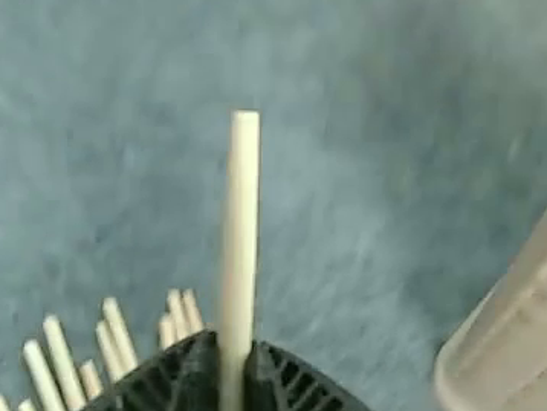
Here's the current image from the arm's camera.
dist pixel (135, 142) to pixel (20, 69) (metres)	0.072
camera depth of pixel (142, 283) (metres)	0.284
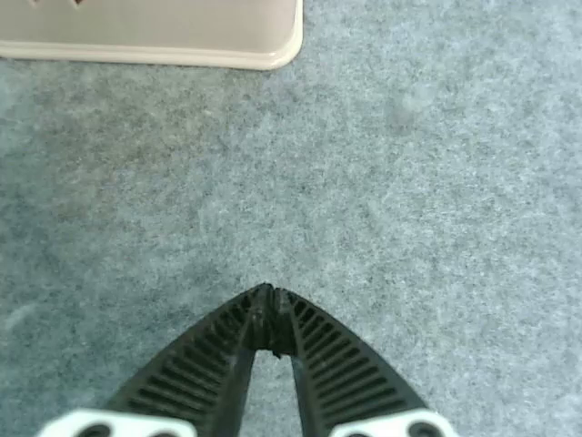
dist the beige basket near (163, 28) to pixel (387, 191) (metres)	0.112
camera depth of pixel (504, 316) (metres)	0.156
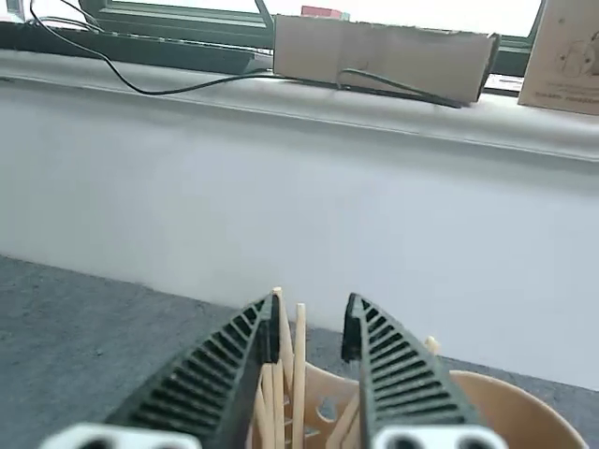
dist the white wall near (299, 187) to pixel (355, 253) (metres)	0.092
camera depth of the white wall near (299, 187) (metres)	0.441
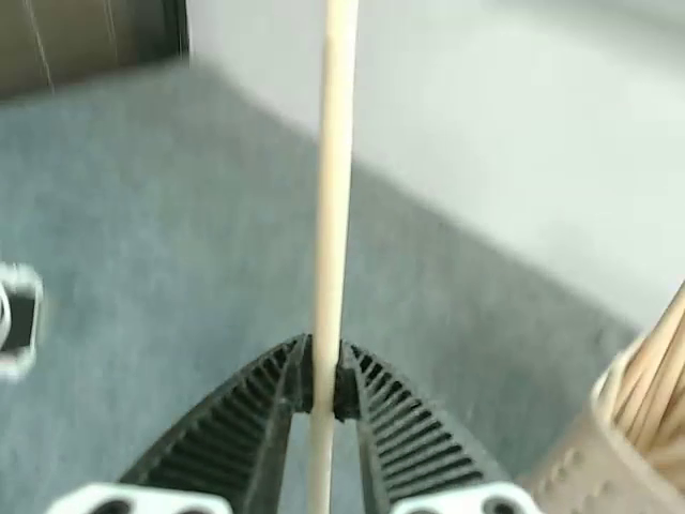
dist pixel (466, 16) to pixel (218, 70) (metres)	0.400
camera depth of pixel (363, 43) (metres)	0.494
